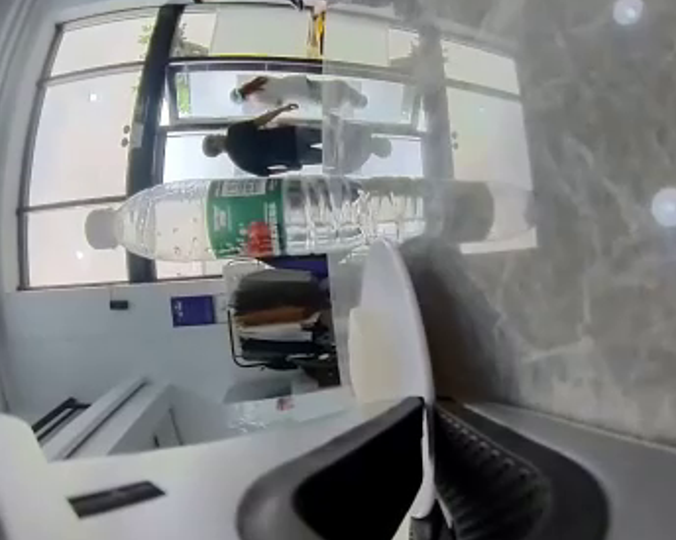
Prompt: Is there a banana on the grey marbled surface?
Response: No, there is no banana on the grey marbled surface.

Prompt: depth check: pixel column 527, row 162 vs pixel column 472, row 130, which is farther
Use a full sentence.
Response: Of pixel column 527, row 162 and pixel column 472, row 130, the one with the larger depth is pixel column 472, row 130.

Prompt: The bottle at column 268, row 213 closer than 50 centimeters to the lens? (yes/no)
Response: yes

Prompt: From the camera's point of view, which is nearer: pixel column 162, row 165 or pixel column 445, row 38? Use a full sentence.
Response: Checking pixel column 162, row 165 against pixel column 445, row 38, the one with less depth is pixel column 445, row 38.

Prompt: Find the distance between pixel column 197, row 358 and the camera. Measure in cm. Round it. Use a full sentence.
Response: The camera depth at pixel column 197, row 358 is 333 centimeters.

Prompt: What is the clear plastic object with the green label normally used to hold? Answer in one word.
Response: Water

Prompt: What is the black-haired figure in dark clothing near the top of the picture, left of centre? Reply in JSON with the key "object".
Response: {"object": "person"}

